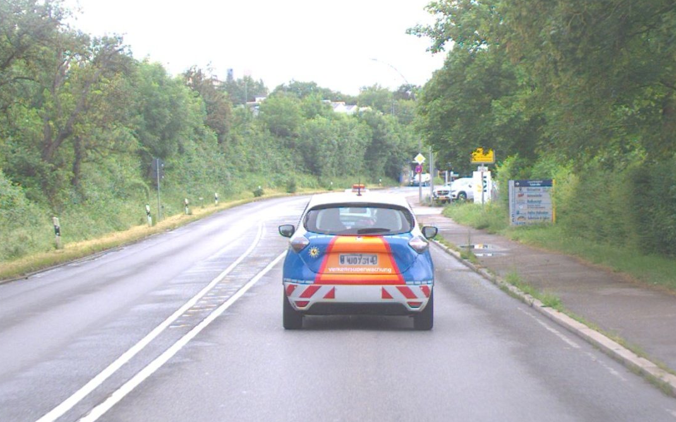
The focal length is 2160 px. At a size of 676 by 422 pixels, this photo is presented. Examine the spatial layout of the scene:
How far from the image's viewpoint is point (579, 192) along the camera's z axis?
203 feet

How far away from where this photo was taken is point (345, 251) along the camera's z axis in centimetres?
2325

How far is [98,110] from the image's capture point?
77807mm

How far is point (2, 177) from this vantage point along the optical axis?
217ft

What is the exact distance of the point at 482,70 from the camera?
73.5 meters

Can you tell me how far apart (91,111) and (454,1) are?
13.7 meters

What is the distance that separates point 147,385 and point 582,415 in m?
3.50

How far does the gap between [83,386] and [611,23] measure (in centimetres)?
1839

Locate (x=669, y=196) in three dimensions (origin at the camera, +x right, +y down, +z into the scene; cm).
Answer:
(661, -29, 4295)

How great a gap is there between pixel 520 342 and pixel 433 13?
54093 millimetres

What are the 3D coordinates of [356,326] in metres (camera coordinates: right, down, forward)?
(0.20, 1.24, 23.24)

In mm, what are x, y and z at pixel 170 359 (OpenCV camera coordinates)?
(-1455, 1284, 18798)

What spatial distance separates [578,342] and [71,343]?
489cm

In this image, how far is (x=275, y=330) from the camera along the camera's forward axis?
22708 mm

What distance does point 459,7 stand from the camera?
7427 centimetres

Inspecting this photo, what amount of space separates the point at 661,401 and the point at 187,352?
572cm

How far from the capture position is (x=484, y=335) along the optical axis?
22533 millimetres

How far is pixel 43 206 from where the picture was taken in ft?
229
